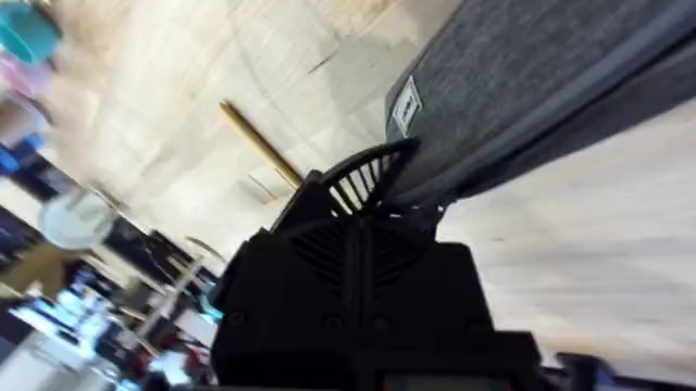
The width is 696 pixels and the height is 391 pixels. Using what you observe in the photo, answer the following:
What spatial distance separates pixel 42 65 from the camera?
490 mm

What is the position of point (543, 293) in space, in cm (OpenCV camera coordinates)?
(19.6, 10.7, 40.9)

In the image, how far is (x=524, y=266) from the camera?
0.384 meters

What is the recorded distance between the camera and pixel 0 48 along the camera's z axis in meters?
0.425

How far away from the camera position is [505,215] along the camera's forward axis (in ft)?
1.106

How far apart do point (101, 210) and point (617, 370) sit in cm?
95.5

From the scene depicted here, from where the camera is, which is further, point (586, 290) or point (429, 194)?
point (586, 290)

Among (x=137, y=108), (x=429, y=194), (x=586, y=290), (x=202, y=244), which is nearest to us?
(x=429, y=194)

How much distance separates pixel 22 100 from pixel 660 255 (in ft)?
2.701

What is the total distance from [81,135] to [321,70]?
1.699ft

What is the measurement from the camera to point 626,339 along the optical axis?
1.348 ft

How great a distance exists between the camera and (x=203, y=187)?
57.0cm

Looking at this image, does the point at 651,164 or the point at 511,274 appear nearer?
the point at 651,164

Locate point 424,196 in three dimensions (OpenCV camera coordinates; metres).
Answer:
(0.036, 0.003, 0.202)

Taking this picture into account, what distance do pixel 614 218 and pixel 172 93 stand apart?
41.4 cm

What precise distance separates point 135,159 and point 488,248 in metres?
0.518

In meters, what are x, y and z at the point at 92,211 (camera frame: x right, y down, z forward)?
(-0.554, 0.045, 0.848)

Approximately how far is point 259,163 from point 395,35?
24.8 cm

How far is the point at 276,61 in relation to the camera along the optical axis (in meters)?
0.309

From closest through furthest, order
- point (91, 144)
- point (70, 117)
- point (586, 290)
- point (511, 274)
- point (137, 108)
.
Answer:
point (586, 290), point (511, 274), point (137, 108), point (70, 117), point (91, 144)

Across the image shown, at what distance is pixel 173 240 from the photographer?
2.931ft

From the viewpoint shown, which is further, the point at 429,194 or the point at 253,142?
the point at 253,142

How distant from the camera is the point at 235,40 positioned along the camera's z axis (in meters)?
0.311
